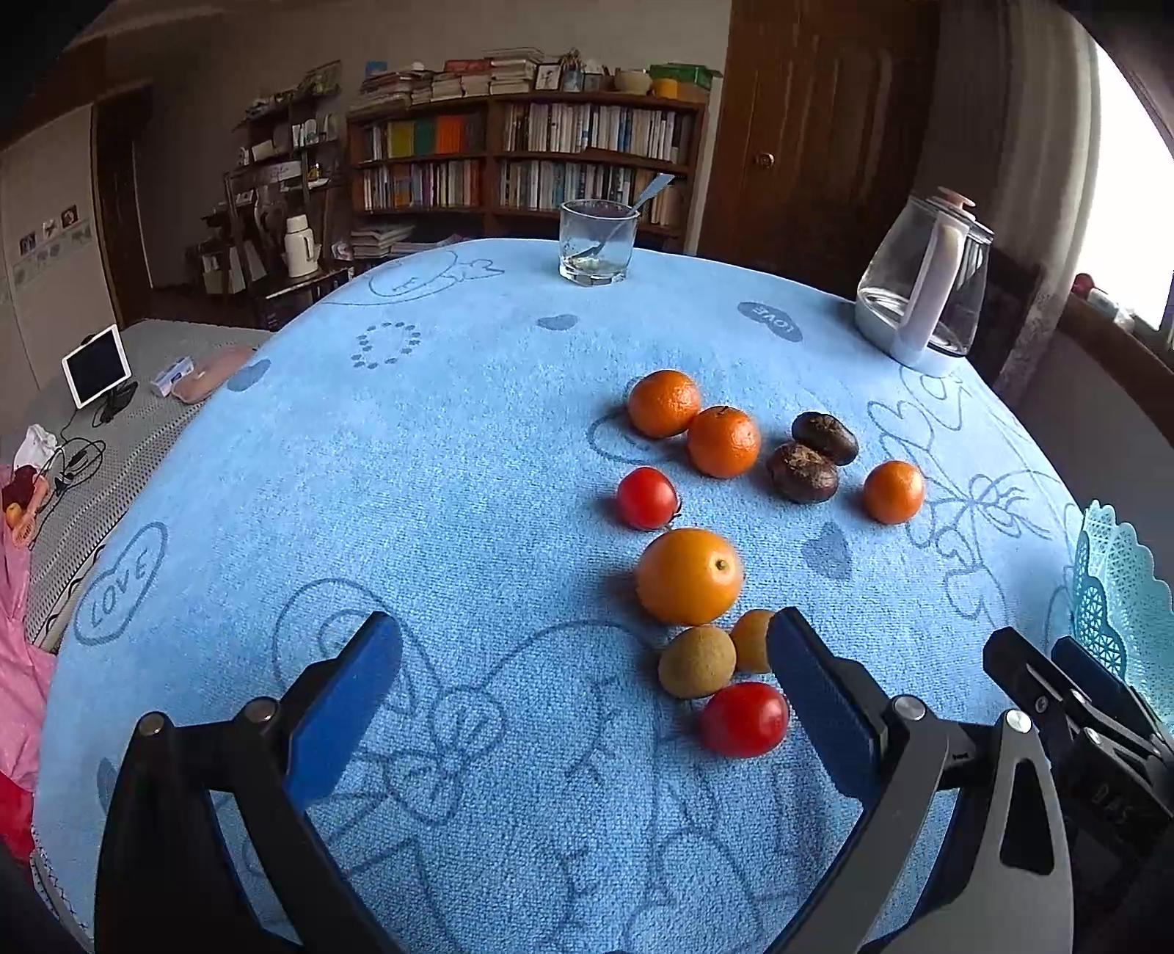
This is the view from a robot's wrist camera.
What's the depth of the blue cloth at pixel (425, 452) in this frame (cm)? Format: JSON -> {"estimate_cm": 22.2}
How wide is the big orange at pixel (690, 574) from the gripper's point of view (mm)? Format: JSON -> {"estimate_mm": 39}
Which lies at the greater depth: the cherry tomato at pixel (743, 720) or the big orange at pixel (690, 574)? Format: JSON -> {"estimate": "big orange"}
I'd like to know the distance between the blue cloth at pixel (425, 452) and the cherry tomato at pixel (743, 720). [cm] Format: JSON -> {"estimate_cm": 18.8}
